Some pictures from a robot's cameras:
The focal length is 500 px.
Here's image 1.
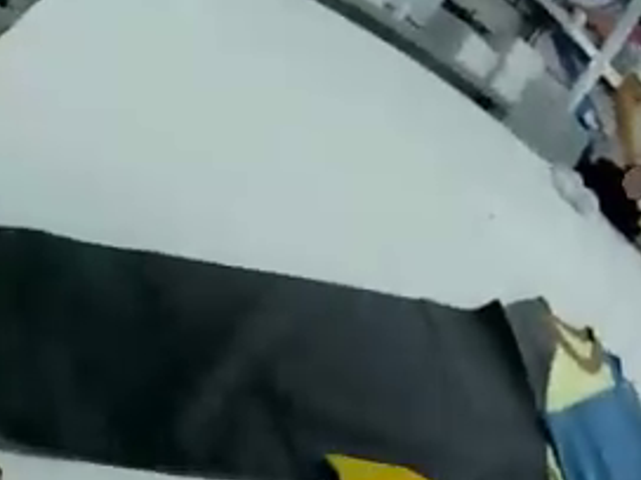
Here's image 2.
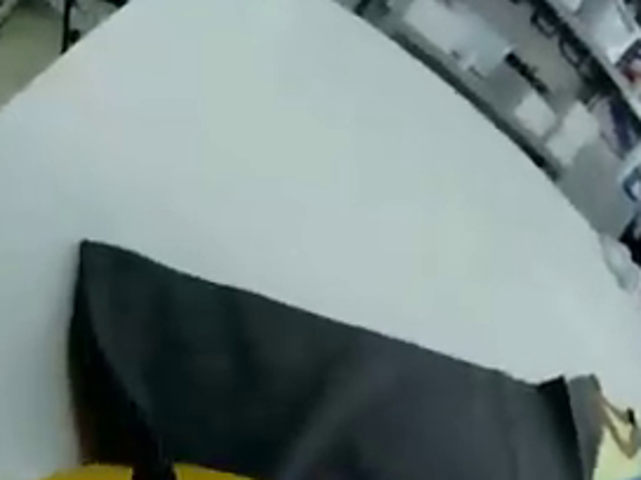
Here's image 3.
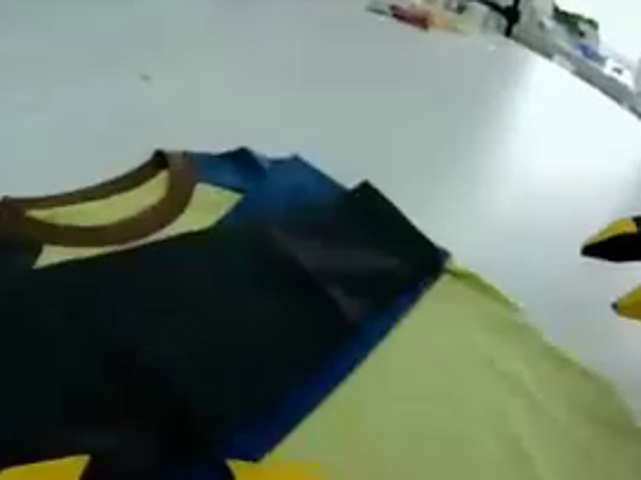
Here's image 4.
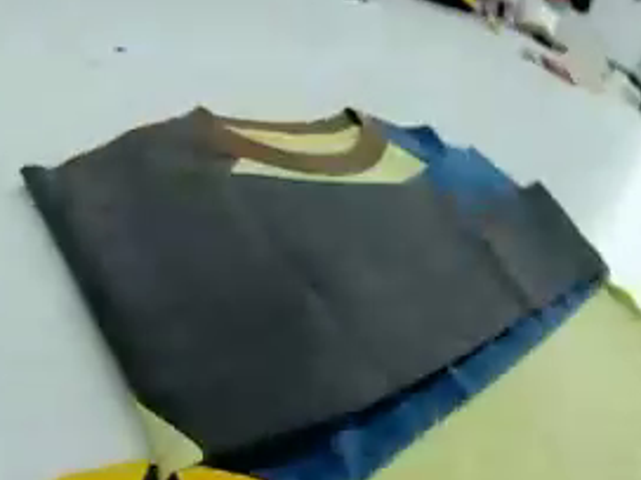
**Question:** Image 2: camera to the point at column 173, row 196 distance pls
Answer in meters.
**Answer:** 0.207

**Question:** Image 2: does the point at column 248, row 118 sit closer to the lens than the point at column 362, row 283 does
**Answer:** No

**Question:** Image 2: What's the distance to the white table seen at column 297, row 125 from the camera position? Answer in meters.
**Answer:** 0.342

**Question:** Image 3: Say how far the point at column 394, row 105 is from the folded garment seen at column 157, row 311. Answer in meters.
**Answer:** 0.453

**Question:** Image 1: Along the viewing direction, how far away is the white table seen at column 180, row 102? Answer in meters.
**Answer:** 0.310

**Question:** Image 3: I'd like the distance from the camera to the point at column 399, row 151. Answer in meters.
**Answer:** 0.491

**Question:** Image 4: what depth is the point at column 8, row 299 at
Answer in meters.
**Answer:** 0.143

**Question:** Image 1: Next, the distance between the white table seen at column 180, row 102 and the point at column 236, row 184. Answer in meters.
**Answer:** 0.079

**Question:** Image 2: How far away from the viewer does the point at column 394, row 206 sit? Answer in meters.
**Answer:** 0.353

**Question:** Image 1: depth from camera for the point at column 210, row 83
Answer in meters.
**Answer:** 0.357

